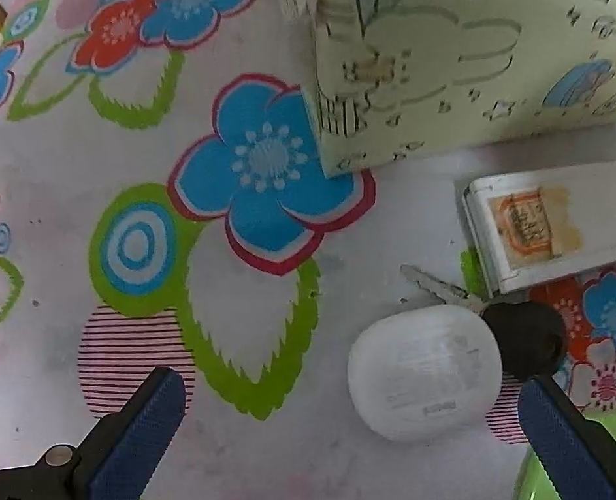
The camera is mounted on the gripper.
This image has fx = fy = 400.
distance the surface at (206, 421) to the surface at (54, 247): 10.8 centimeters
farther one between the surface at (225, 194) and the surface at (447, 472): the surface at (225, 194)
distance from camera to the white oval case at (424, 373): 12.2 centimeters
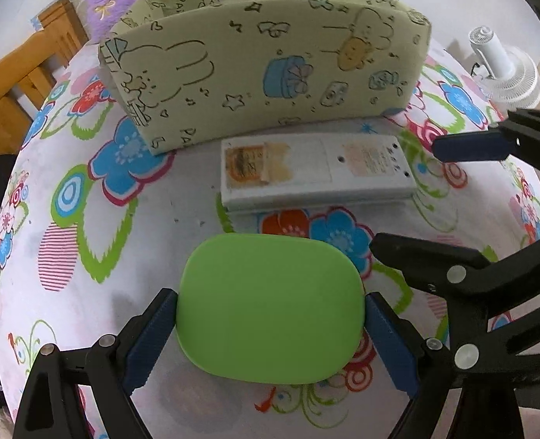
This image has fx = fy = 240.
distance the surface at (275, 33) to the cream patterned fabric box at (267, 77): 2.9 centimeters
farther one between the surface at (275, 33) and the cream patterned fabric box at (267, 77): the cream patterned fabric box at (267, 77)
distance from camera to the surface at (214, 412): 9.8 centimeters
